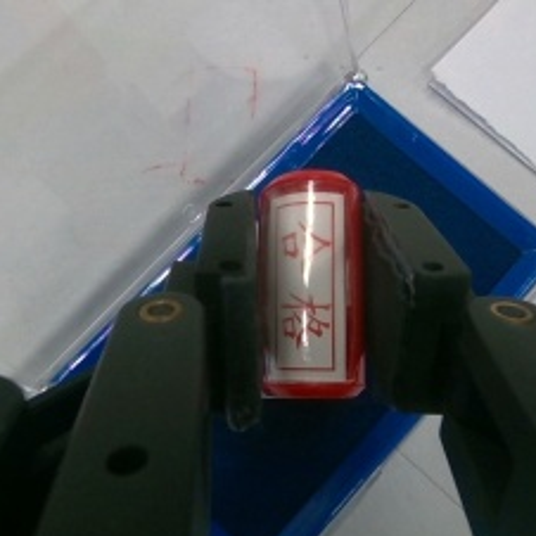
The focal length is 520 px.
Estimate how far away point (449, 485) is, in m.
0.154
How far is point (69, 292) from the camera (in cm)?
16.5
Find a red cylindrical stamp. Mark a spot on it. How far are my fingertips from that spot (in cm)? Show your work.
Where the fingertips would meet: at (295, 262), depth ≈ 10.8 cm
Red cylindrical stamp: at (309, 285), depth ≈ 10.4 cm
Ahead = object depth − fingertip depth = 10.4 − 10.8 = -0.4 cm
Right of the fingertips ≈ 0.3 cm
Down from the fingertips ≈ 0.5 cm
Straight-line distance = √(ahead² + right² + down²) = √((-0.4)² + 0.3² + 0.5²) = 0.7 cm
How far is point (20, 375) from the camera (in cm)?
16.0
